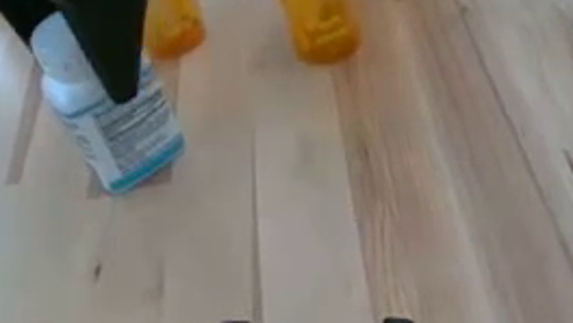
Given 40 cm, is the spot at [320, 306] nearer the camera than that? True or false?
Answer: True
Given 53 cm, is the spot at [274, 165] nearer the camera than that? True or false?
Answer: True
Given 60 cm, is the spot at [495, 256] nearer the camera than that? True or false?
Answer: True
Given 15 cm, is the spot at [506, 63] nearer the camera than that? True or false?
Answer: False
